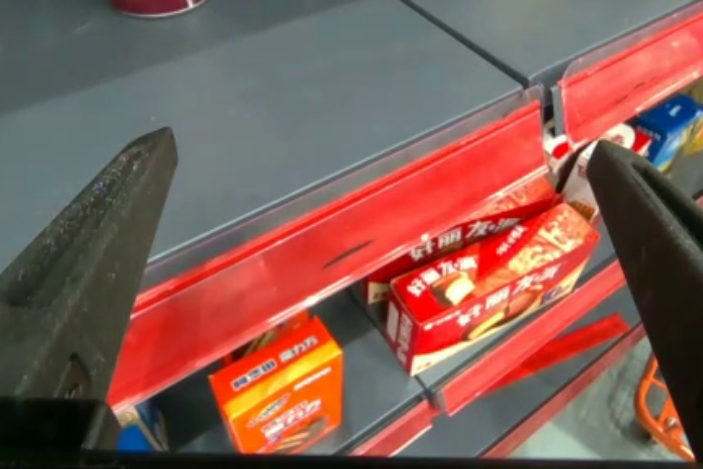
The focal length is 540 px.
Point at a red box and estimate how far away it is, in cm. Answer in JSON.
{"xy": [458, 298], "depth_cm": 53.1}
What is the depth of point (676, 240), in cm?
9.5
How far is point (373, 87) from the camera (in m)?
0.269
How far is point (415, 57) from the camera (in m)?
0.288
